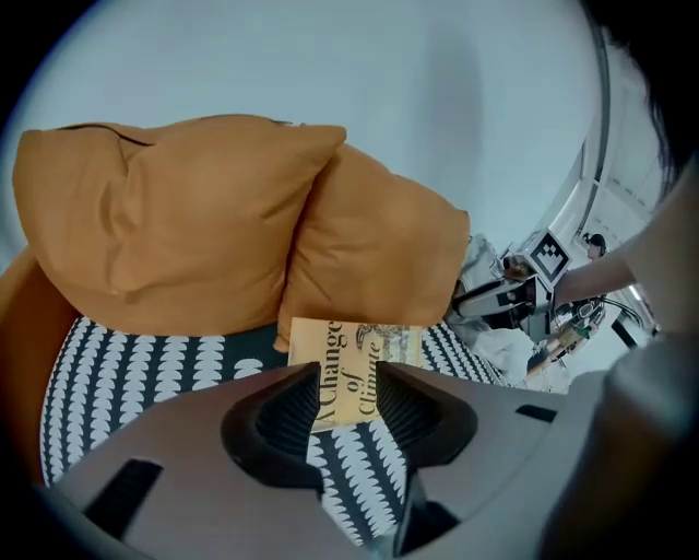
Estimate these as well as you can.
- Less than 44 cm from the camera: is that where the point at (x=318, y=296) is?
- yep
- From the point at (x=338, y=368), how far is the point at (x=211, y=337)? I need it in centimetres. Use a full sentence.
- The point at (x=338, y=368) and the point at (x=211, y=337) sit about 25.8 cm from each other.
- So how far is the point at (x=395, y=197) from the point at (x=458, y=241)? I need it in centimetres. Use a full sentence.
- The straight-line distance between the point at (x=395, y=197) and the point at (x=458, y=241) is 31.0 cm.
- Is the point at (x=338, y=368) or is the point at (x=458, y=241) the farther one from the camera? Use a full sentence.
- Of the two, the point at (x=338, y=368) and the point at (x=458, y=241), the farther is the point at (x=458, y=241).
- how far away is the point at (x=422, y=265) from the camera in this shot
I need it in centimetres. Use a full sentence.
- The range from the camera to the point at (x=422, y=265) is 34.3 cm.
